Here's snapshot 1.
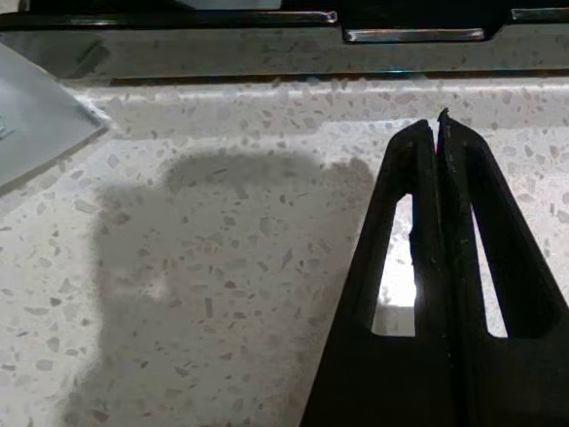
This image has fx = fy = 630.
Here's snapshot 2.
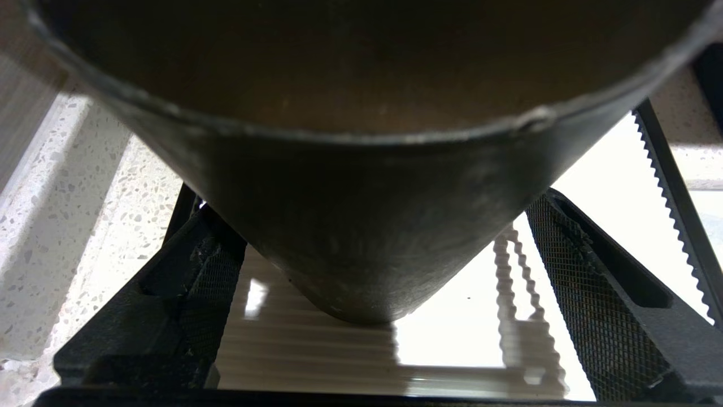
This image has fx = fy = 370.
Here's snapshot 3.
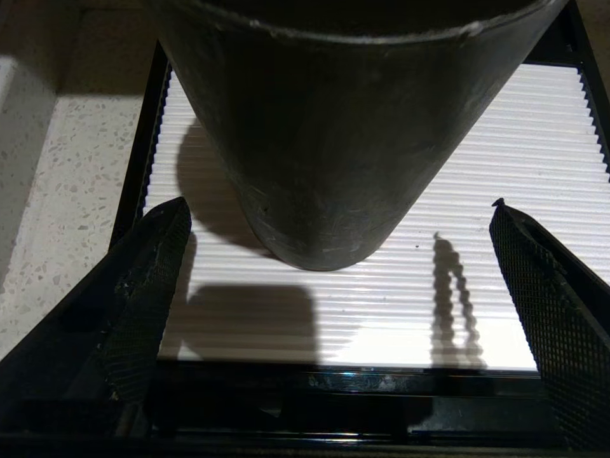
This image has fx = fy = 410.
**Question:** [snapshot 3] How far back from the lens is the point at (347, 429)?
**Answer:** 14.0 centimetres

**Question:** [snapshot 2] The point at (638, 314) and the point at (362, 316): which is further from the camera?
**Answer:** the point at (362, 316)

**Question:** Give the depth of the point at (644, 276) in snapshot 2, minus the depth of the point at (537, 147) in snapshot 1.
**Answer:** -12.0 centimetres

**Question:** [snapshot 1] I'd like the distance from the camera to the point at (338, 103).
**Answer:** 20.9 centimetres

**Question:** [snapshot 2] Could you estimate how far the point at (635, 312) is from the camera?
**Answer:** 7.6 centimetres

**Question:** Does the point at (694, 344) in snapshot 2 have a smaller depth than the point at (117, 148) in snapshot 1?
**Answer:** yes

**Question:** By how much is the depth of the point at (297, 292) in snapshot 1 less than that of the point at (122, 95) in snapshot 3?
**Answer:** 6.6 centimetres

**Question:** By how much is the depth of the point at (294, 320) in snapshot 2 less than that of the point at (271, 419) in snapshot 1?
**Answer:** 7.1 centimetres

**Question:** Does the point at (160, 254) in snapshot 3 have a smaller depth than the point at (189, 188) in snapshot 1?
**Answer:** yes

